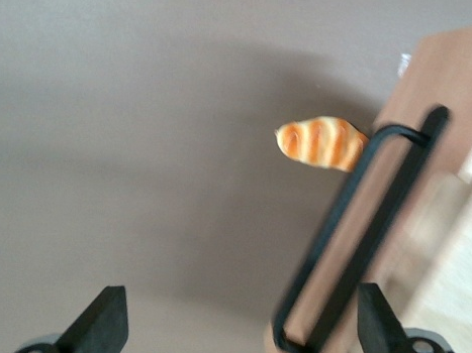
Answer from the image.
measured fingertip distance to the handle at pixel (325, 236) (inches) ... 3.6
